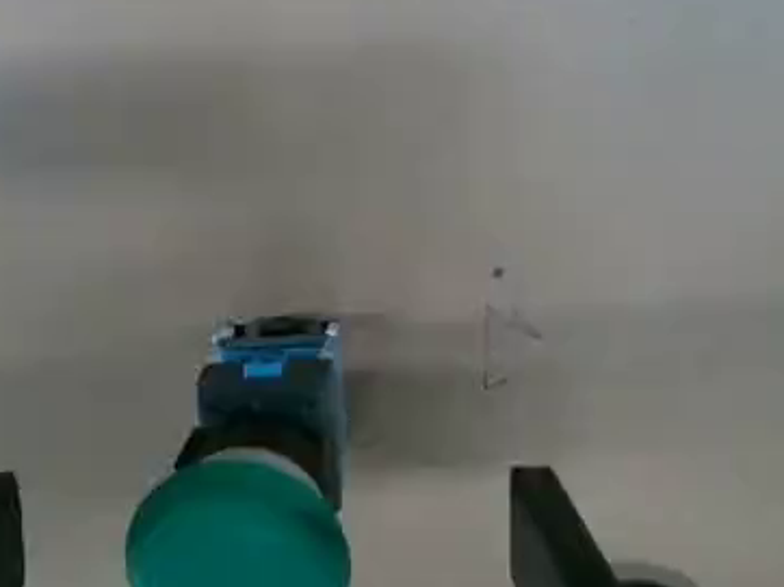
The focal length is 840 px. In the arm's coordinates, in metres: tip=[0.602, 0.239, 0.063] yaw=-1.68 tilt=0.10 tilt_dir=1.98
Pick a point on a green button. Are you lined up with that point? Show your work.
Green button: pixel (241, 559)
Going straight down, the gripper lands at: (272, 475)
Error right in the picture ≈ -0.002 m
Error up in the picture ≈ -0.005 m
Picture right, in the arm's axes = (cos(yaw), sin(yaw)) = (cos(-1.68), sin(-1.68)) = (-0.109, -0.994)
Picture up, in the arm's axes = (-sin(yaw), cos(yaw)) = (0.994, -0.109)
Move = error right * picture right + error up * picture up = -0.002 * (-0.109, -0.994) + (-0.005) * (0.994, -0.109) = (-0.005, 0.003) m
Goal = tip + move = (0.602, 0.239) + (-0.005, 0.003) = (0.597, 0.242) m
Length of the move = sqrt((-0.005)^2 + 0.003^2) = 0.006 m
Lined up (within 0.02 m)? 0.006 < 0.02, so yes
